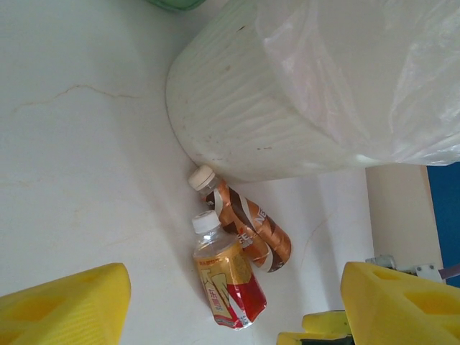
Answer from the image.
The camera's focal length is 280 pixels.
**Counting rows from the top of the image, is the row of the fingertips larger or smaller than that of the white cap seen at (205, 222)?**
larger

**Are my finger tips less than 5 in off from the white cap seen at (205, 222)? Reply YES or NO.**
NO

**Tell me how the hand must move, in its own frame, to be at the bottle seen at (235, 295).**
right: 0.1 in, down: 7.2 in, forward: 5.9 in

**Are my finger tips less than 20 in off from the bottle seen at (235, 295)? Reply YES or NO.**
YES

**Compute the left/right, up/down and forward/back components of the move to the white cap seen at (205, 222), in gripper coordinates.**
left: 1.3 in, down: 4.7 in, forward: 7.7 in

